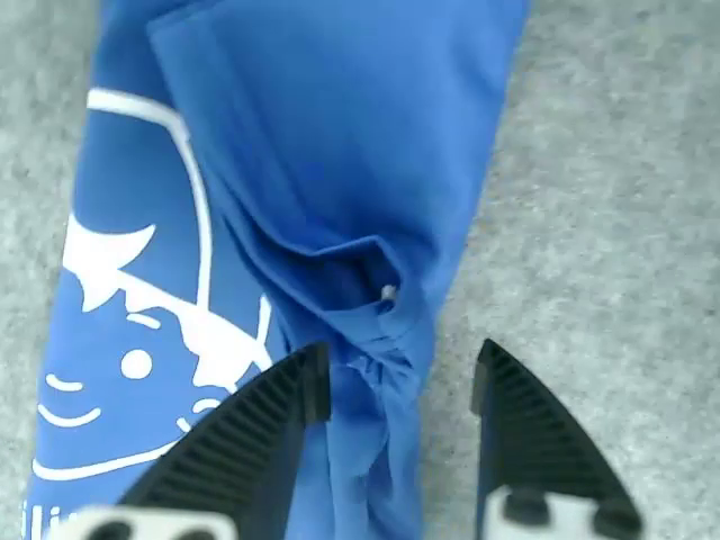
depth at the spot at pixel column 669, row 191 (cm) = 16
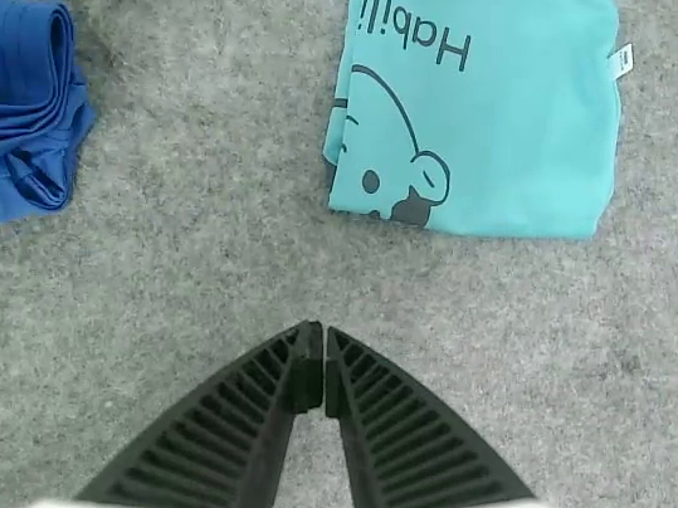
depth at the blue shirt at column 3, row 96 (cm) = 23
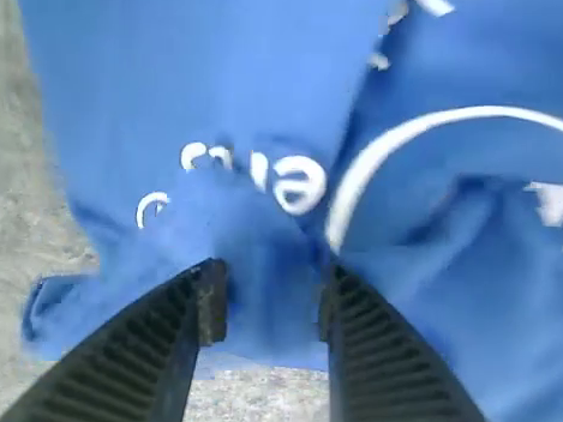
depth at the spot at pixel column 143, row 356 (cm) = 10
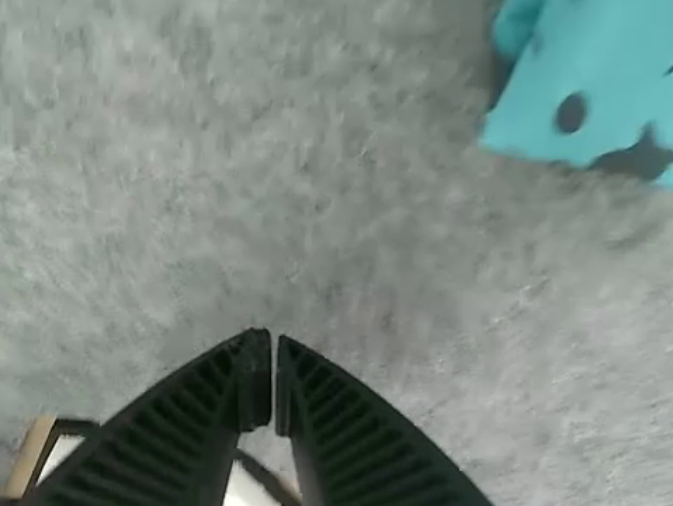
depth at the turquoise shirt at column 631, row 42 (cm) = 16
